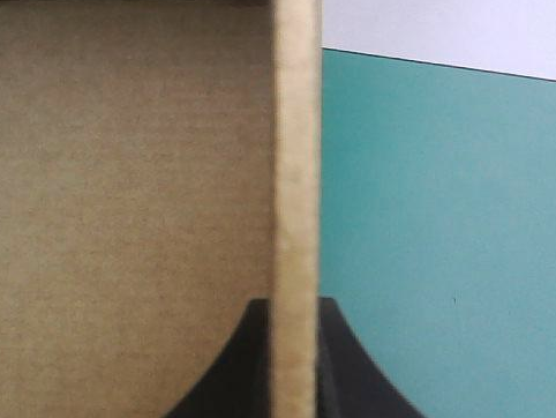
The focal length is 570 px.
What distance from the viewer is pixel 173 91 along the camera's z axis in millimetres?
162

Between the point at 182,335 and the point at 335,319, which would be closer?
the point at 335,319

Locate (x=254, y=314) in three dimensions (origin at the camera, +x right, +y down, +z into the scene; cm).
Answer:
(-0.4, 2.0, 10.7)

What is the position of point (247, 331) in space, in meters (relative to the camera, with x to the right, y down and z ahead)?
(-0.005, 0.022, 0.101)

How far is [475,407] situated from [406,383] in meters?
0.047

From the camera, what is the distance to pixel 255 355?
94 millimetres

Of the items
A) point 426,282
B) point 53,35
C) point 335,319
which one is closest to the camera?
point 335,319

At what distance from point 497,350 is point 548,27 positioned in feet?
0.919

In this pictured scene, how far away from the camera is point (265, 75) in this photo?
161 mm

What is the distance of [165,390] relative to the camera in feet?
0.541

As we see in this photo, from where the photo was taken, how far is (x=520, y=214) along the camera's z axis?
446mm

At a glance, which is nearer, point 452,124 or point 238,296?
point 238,296

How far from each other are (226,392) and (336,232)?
1.272ft

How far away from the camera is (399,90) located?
0.502 meters

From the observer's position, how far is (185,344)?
164 millimetres

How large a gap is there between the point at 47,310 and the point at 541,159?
1.350 ft

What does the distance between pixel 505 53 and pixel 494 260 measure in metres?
0.183

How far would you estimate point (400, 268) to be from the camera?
44.6cm

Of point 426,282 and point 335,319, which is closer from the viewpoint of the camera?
point 335,319

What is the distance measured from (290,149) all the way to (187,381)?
114 millimetres

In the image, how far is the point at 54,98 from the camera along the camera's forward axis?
0.164 meters

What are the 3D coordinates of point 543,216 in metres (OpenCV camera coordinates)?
(0.206, 0.006, 0.442)

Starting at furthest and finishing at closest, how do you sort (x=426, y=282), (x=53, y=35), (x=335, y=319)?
(x=426, y=282)
(x=53, y=35)
(x=335, y=319)
